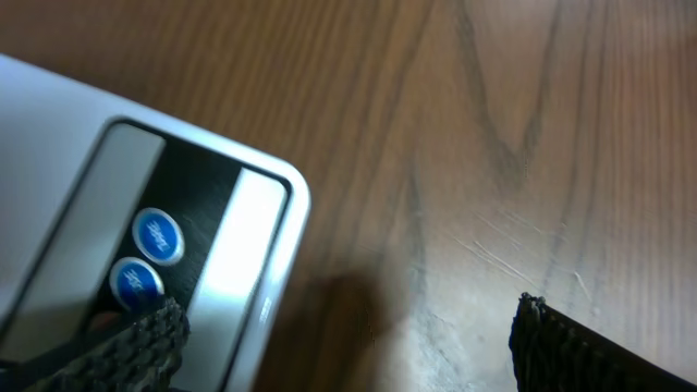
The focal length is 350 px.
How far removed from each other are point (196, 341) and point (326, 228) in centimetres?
5.5

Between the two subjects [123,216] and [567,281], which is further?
[567,281]

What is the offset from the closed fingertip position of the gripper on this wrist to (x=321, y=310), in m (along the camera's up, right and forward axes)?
(-0.007, -0.009, 0.029)

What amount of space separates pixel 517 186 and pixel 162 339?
14.4 cm

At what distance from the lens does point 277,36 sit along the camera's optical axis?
0.463 ft

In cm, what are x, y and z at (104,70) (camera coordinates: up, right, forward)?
(4.4, -8.6, 12.2)

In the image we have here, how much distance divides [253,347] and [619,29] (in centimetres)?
23.8

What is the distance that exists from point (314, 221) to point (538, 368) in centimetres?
8.1

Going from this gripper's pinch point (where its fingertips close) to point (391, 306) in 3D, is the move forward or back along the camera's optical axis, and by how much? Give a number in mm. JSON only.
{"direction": "forward", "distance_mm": 36}

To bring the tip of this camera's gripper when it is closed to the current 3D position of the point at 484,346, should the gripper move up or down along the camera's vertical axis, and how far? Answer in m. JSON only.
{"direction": "down", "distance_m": 0.025}

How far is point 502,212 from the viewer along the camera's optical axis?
0.150 m

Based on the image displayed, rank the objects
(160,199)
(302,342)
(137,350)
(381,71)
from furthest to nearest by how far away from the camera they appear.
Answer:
(381,71) → (302,342) → (160,199) → (137,350)

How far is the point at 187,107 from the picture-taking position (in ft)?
0.416

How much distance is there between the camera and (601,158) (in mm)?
169

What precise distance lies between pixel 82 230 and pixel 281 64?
0.289ft

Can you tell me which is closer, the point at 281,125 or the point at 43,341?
the point at 43,341

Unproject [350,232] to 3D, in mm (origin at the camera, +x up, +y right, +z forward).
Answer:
(-13, 0, 133)

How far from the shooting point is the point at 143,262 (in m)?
0.096

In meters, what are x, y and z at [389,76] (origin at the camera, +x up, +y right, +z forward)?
(0.051, 0.016, 0.150)

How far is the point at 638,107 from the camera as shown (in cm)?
18.3

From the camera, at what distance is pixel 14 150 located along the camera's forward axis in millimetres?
91

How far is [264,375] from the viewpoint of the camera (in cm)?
11.6

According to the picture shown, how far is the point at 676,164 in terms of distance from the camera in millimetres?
181

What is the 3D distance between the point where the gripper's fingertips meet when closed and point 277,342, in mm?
37

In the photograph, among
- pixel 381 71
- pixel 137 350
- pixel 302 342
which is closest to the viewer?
pixel 137 350

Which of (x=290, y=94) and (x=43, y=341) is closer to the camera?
(x=43, y=341)

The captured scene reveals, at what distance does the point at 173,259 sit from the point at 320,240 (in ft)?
0.162
